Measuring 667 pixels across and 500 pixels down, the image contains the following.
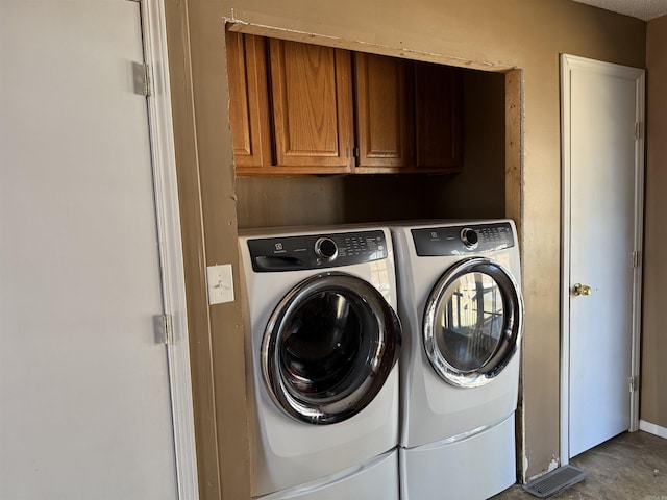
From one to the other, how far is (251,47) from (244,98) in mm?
212

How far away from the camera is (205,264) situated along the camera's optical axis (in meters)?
1.57

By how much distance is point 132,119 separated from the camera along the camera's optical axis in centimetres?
146

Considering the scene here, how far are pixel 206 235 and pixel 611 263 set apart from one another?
2274mm

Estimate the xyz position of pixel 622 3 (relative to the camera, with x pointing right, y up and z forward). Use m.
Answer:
(1.45, 1.24, 2.49)

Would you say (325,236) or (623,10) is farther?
(623,10)

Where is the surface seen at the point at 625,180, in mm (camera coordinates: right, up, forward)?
(1633, 387, 2768)

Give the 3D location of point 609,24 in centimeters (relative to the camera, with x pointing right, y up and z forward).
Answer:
(146, 119, 262)

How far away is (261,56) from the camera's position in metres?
2.06

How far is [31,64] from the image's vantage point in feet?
4.29

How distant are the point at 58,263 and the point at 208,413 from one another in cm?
65

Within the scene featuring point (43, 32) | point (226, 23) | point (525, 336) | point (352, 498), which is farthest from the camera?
point (525, 336)

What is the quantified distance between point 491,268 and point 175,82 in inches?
57.7

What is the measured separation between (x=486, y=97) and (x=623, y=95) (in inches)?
32.3

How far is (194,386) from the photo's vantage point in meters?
1.58

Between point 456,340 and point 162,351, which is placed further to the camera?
point 456,340

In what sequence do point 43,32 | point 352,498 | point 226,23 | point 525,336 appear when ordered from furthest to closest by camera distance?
point 525,336
point 352,498
point 226,23
point 43,32

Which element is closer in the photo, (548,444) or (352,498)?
(352,498)

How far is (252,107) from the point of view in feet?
6.72

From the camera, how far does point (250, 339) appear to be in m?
1.64

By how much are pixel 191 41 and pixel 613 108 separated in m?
2.27

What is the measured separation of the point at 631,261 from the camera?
9.34 feet

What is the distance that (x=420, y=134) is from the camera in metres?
2.56
